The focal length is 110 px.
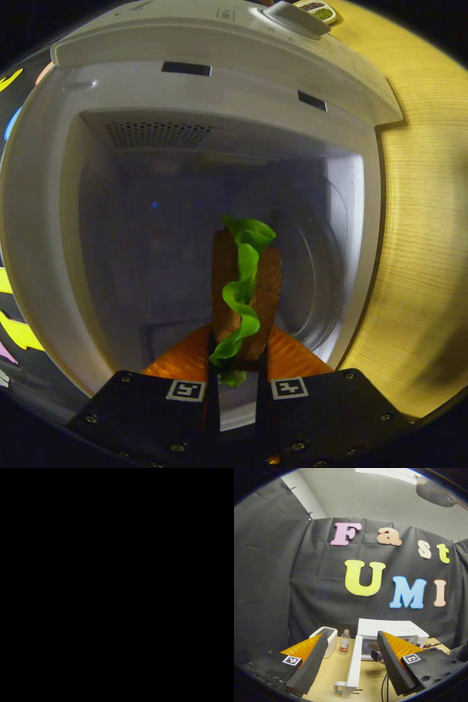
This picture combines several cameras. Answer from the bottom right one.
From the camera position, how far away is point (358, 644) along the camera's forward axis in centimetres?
38.3

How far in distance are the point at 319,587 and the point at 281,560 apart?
0.433 meters

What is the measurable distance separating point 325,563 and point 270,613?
68.5 cm

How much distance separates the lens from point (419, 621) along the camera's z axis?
2.653ft

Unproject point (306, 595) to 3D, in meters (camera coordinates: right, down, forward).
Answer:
(-0.390, 0.106, 0.844)

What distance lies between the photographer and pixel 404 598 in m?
0.854

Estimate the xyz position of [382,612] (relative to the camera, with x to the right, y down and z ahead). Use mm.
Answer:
(275, 267, 846)

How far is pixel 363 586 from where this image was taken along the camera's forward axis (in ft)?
2.825

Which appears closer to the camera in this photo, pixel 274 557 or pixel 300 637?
pixel 274 557

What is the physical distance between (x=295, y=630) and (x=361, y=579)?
2.873 feet

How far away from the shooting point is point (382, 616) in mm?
840

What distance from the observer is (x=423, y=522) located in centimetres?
158.9

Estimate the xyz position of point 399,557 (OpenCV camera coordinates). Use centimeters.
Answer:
(46.2, -29.8, 89.3)

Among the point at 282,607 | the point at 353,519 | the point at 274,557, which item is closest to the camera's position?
the point at 274,557

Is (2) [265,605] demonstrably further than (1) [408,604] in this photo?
No

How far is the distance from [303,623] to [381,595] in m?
0.782

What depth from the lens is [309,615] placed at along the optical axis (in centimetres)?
85.4

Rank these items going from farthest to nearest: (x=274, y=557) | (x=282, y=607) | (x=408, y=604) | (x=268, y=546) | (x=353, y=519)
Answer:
(x=353, y=519), (x=408, y=604), (x=282, y=607), (x=274, y=557), (x=268, y=546)

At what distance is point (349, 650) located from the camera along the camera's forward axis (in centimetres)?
62.2

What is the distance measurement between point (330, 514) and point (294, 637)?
10.498ft

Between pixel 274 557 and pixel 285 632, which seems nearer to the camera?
pixel 274 557

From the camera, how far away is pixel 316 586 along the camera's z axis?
85.7 centimetres

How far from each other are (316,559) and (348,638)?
77.7 cm
